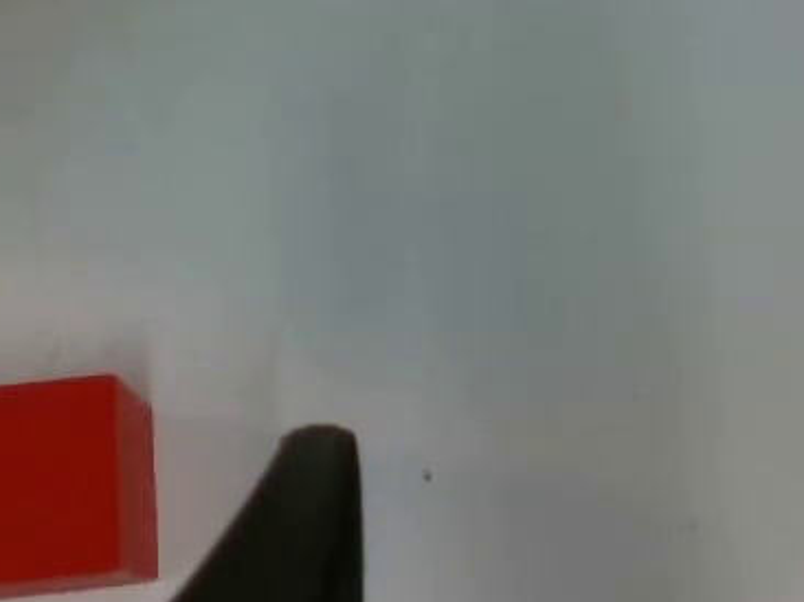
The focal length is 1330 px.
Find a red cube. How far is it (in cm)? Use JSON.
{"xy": [34, 473], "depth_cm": 32.5}
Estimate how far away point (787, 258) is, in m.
0.40
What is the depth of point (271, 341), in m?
0.39
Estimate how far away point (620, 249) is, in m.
0.40
